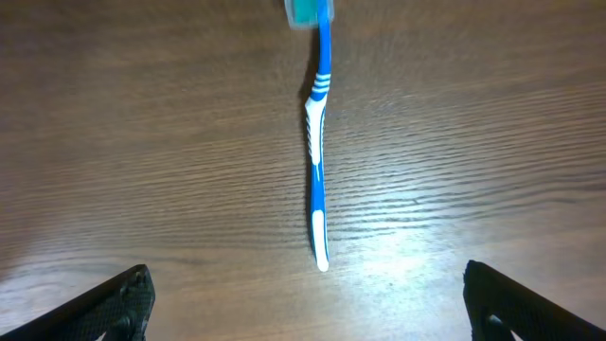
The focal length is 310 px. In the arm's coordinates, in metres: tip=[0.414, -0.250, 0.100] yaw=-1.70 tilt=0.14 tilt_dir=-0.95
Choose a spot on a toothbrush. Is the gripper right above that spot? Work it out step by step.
Toothbrush: at (316, 100)
Where the gripper would land: (283, 169)
Offset right in the image: about 0.020 m
Offset up in the image: about 0.044 m
Image right, in the arm's axes = (cos(yaw), sin(yaw)) = (cos(-1.70), sin(-1.70)) = (-0.129, -0.992)
Image up, in the arm's axes = (-sin(yaw), cos(yaw)) = (0.992, -0.129)
Move = offset right * image right + offset up * image up = 0.020 * (-0.129, -0.992) + 0.044 * (0.992, -0.129) = (0.041, -0.026) m
Goal = tip + move = (0.414, -0.250) + (0.041, -0.026) = (0.455, -0.276) m
Length of the move = sqrt(0.041^2 + (-0.026)^2) = 0.049 m
Lined up (within 0.02 m)? 0.049 >= 0.02, so no
